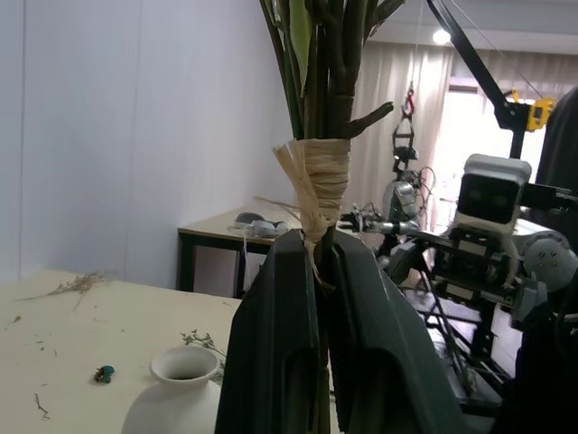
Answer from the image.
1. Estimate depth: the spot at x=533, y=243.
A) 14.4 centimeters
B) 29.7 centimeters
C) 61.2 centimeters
B
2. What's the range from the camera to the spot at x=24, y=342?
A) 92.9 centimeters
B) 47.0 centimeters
B
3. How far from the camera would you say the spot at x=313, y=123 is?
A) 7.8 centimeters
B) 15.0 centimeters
A
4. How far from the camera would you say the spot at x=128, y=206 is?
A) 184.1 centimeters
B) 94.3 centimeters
B
